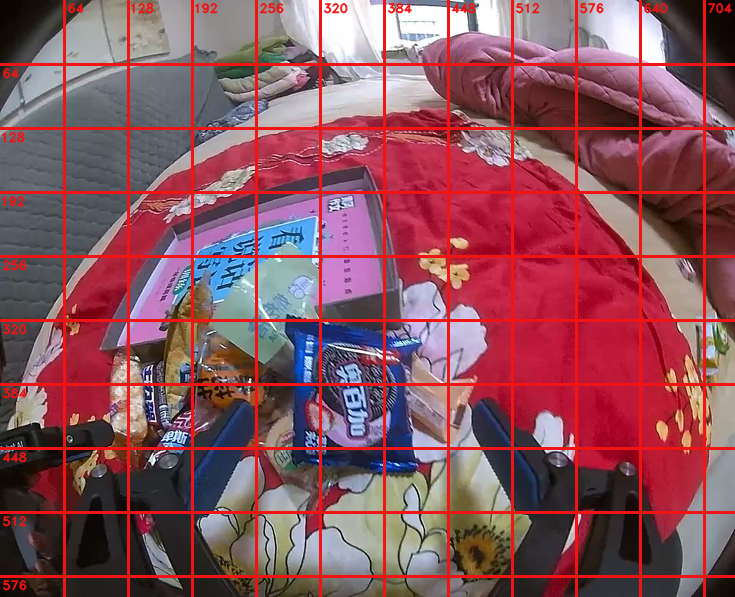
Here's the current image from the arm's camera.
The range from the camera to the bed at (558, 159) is 37.1 cm.
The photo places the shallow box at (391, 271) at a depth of 19.3 cm.
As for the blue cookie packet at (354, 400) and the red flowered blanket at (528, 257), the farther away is the red flowered blanket.
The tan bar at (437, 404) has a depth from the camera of 14.0 cm.
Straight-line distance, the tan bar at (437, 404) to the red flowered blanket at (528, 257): 17.5 cm.
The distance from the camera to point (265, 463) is 14.9 cm.
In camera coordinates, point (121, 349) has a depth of 18.0 cm.
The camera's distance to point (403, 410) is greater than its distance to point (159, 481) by 7.6 cm.
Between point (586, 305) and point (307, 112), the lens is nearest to point (586, 305).
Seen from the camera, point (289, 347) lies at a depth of 14.6 cm.
